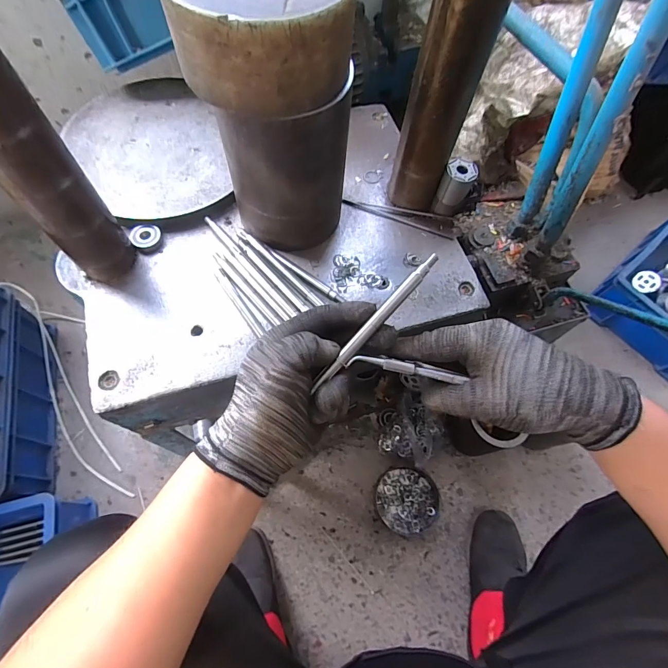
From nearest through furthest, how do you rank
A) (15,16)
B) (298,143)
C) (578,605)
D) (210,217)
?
(298,143), (578,605), (210,217), (15,16)

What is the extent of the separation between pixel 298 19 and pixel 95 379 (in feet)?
1.24

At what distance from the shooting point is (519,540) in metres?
0.73

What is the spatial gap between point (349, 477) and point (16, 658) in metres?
0.62

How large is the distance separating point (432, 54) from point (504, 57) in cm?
36.7

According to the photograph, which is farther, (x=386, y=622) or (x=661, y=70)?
(x=661, y=70)

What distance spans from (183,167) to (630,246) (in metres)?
1.21

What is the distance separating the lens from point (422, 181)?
478 millimetres

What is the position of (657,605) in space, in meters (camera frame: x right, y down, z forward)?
(0.278, 0.234, 0.332)

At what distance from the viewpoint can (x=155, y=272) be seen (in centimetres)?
46.6

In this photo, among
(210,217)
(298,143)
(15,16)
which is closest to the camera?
(298,143)

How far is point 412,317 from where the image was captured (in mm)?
456

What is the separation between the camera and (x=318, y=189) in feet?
1.35

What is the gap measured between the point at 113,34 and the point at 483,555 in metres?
0.99

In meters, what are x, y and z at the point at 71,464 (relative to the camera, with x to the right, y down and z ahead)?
(-0.528, 0.263, 0.777)

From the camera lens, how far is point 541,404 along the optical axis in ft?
0.90

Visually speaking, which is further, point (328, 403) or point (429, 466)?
point (429, 466)

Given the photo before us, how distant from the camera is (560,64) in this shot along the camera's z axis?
502 millimetres

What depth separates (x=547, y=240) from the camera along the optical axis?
55.0cm

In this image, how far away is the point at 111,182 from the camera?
0.49 metres

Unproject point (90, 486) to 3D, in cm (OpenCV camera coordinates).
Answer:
(-47.5, 29.8, 75.5)

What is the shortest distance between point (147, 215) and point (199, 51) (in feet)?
0.78

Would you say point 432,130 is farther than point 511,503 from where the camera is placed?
No
